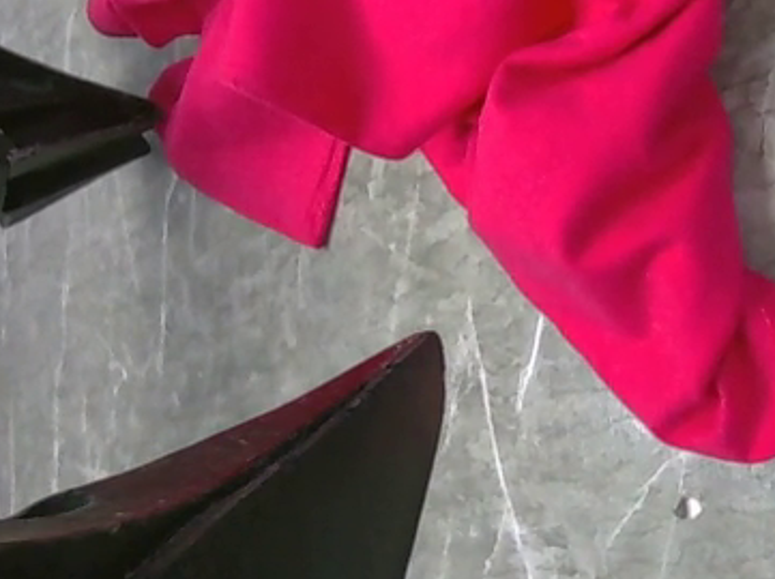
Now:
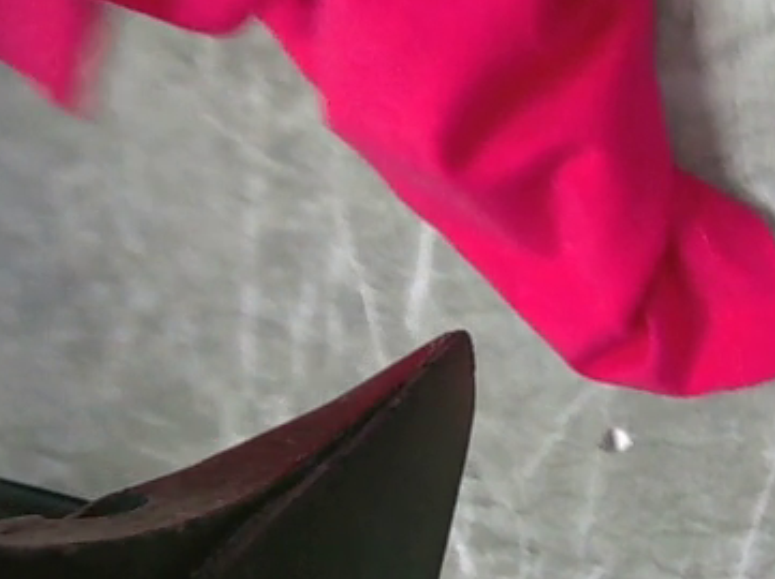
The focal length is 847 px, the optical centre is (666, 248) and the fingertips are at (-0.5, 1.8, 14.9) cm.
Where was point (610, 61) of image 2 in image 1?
[697, 176]
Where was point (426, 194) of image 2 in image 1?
[544, 284]
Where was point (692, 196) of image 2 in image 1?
[758, 287]
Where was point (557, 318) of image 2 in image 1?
[643, 390]
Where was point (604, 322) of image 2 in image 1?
[682, 390]
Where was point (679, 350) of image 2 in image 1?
[744, 419]
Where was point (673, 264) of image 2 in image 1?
[740, 341]
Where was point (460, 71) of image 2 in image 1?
[583, 181]
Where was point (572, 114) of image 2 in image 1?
[665, 215]
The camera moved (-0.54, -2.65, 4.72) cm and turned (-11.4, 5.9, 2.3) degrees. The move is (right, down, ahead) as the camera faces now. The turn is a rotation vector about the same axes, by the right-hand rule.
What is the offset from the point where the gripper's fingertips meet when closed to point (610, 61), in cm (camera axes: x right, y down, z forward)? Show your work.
In image 1: (697, 176)
Lens distortion: small
Corrected for the turn = (697, 176) rotated by (11.4, -5.9, -2.3) degrees = (602, 1)
Shift in y = 1 - 61 = -60 px
Pixels from centre = 1 - 248 = -247 px
Depth = (focal length * move down - pixels from centre * move ahead) / shift = (847 * (-2.65) - (-247) * 4.72) / (-60) = (-2244.55 - (-1165.84)) / (-60) = -1078.71 / (-60) = 18.0 cm
Right of the camera = (x - centre x) * depth / focal length = (610 - 666) * 18.0 / 847 = -1.2 cm
Down from the camera = (y - centre y) * depth / focal length = (61 - 248) * 18.0 / 847 = -4.0 cm
From the fingertips = (right, down, depth) - fingertips = (-1.2, -4.0, 18.0) - (-0.5, 1.8, 14.9) = (-0.7, -5.8, 3.1) cm
Would closing now pinch that exact spot? no
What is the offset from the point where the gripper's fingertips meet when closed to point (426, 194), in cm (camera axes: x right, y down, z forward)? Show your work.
In image 1: (544, 284)
Lens distortion: small
Corrected for the turn = (544, 284) rotated by (11.4, -5.9, -2.3) degrees = (449, 120)
Shift in y = 120 - 194 = -74 px
Pixels from centre = 120 - 248 = -128 px
Depth = (focal length * move down - pixels from centre * move ahead) / shift = (847 * (-2.65) - (-128) * 4.72) / (-74) = (-2244.55 - (-604.16)) / (-74) = -1640.39 / (-74) = 22.2 cm
Right of the camera = (x - centre x) * depth / focal length = (426 - 666) * 22.2 / 847 = -6.3 cm
Down from the camera = (y - centre y) * depth / focal length = (194 - 248) * 22.2 / 847 = -1.4 cm
From the fingertips = (right, down, depth) - fingertips = (-6.3, -1.4, 22.2) - (-0.5, 1.8, 14.9) = (-5.8, -3.2, 7.3) cm
Would closing now pinch that exact spot? no
